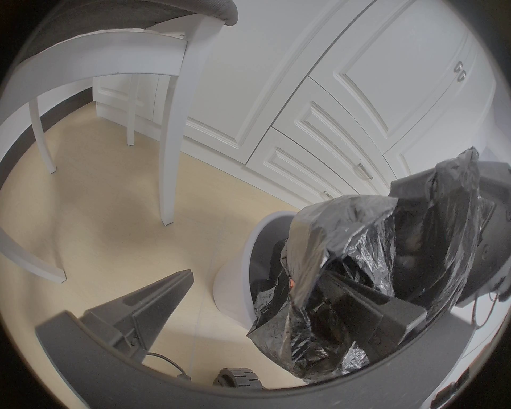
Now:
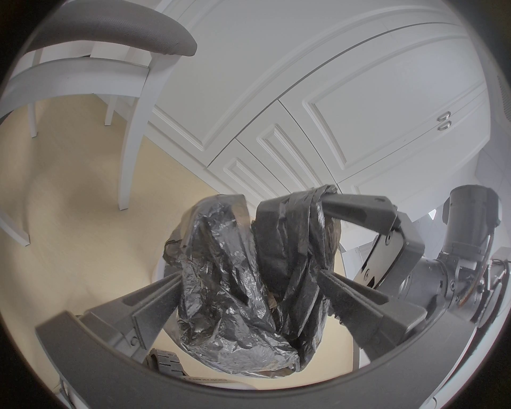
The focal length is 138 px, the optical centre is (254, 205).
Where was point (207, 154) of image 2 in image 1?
[244, 151]
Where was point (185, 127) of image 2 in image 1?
[215, 127]
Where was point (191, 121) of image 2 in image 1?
[220, 119]
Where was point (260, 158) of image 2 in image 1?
[301, 142]
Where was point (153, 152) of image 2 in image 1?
[186, 161]
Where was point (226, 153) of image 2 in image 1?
[263, 145]
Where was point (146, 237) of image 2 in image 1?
[199, 248]
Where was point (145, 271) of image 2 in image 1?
[205, 286]
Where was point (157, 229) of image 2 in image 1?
[208, 238]
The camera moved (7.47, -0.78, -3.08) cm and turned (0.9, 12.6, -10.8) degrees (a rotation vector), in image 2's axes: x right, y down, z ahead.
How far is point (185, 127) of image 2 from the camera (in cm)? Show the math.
Same point in image 1: (215, 127)
Lens distortion: too large to triangulate
Depth by eye ≈ 41.9 cm
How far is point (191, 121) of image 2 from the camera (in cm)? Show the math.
Same point in image 1: (220, 119)
Lens distortion: too large to triangulate
Depth by eye ≈ 40.2 cm
